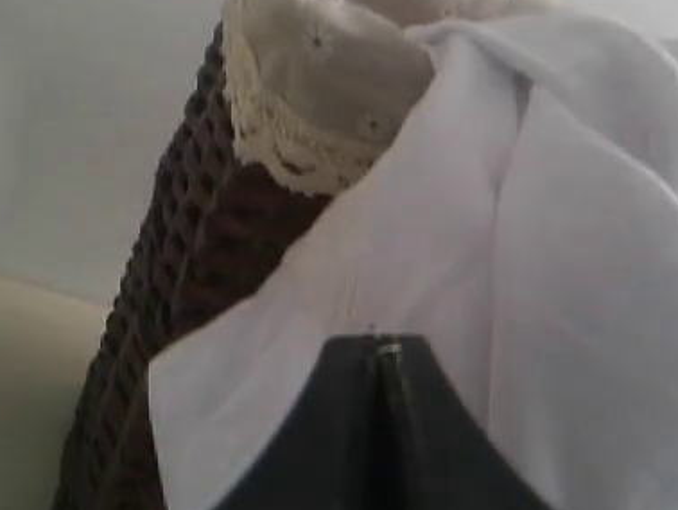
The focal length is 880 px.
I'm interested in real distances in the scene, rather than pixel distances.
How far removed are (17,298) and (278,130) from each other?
42.9 centimetres

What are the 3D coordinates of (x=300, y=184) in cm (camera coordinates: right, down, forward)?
(-1.3, -2.3, 28.9)

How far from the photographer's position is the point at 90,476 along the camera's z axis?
37.4 centimetres

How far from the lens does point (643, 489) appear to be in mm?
178

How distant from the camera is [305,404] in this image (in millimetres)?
97

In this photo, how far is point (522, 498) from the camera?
0.08 meters

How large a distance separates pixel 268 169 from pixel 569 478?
0.15 meters

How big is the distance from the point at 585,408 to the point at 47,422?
45.5cm

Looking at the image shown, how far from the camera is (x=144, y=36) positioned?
0.56 m

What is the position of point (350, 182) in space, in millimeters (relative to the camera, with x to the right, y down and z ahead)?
(4, -23, 284)

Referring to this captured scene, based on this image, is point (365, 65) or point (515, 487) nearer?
point (515, 487)

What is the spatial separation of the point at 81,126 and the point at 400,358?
52.6cm

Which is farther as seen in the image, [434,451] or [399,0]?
[399,0]

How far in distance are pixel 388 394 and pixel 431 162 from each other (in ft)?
0.41

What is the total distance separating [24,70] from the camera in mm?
569

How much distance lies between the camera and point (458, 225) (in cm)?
20.7

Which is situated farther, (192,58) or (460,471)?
(192,58)

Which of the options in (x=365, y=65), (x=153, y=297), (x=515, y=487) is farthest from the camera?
(x=153, y=297)

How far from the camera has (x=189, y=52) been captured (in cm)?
56.8

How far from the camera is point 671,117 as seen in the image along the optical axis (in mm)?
209

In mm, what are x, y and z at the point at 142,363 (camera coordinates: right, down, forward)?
(-73, 40, 340)

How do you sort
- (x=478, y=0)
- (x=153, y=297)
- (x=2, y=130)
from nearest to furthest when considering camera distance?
(x=153, y=297) < (x=478, y=0) < (x=2, y=130)

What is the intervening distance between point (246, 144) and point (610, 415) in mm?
153
